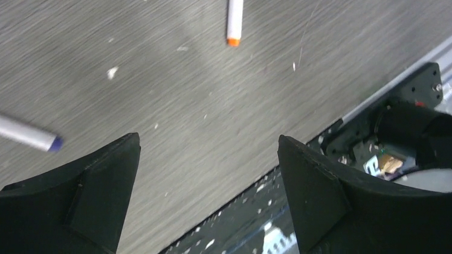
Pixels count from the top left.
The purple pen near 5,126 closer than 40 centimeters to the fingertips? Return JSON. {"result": true}
